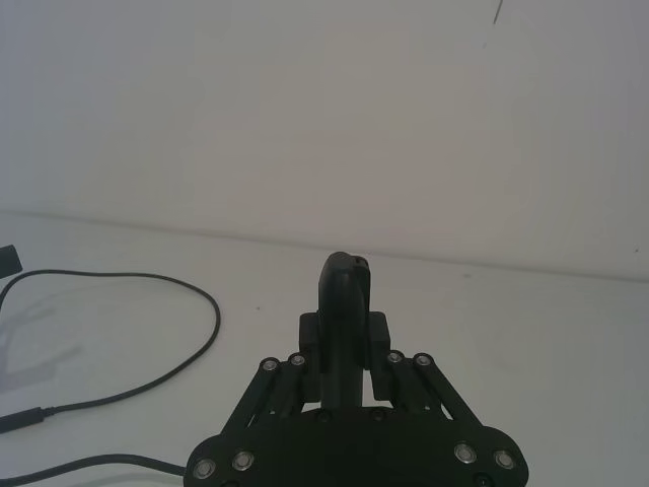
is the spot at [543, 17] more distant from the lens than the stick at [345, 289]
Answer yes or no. Yes.
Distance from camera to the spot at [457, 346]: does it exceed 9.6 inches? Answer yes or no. Yes.
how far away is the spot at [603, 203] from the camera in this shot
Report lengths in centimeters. 50.0 centimeters.
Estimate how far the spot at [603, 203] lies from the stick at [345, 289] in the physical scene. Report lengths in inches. 19.5 inches.
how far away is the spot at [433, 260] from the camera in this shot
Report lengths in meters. 0.549 meters.
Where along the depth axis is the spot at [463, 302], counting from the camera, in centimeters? 46.5 centimeters.
